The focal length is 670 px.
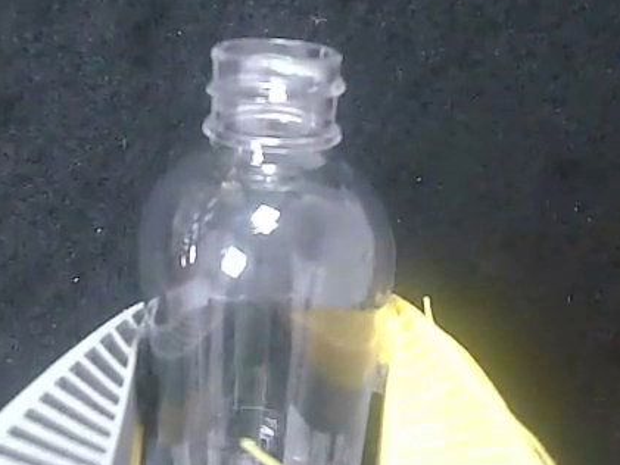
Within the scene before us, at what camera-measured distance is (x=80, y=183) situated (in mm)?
172

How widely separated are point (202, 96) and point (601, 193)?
4.49 inches

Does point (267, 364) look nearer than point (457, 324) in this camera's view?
Yes

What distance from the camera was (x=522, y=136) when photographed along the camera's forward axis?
193 mm

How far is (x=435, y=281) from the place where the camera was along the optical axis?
0.183 m

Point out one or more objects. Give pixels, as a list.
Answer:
- held bottle [267, 237]

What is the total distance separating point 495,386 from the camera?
7.11 inches

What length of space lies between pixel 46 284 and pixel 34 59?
0.061m

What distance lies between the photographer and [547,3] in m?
0.201

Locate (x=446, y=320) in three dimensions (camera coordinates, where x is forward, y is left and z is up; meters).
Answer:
(0.182, -0.036, -0.023)

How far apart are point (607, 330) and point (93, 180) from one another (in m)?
0.143

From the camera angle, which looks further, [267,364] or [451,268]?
[451,268]

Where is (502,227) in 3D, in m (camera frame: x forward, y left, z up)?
(0.188, -0.053, 0.001)

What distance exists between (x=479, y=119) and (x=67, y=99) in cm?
11.4

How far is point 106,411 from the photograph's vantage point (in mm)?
99

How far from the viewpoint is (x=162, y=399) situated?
0.110m

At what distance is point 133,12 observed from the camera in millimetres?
182
